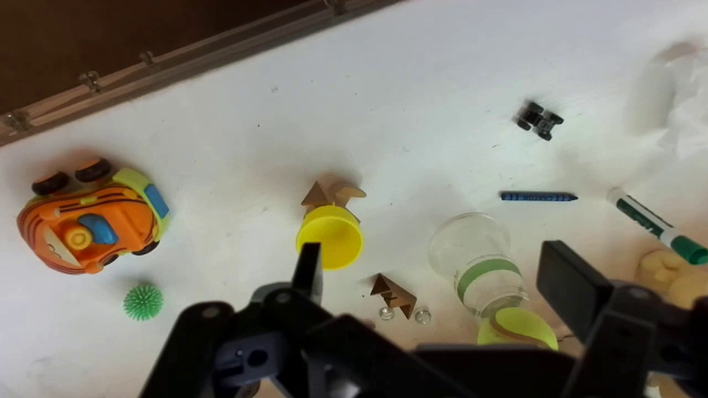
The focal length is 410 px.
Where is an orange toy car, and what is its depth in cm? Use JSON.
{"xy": [92, 224], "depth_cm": 35.8}
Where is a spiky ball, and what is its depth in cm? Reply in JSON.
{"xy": [141, 303], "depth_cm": 43.2}
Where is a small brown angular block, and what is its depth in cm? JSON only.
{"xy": [399, 299], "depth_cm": 47.0}
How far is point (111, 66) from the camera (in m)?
1.162
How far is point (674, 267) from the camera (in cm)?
46.9
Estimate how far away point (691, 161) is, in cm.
43.1
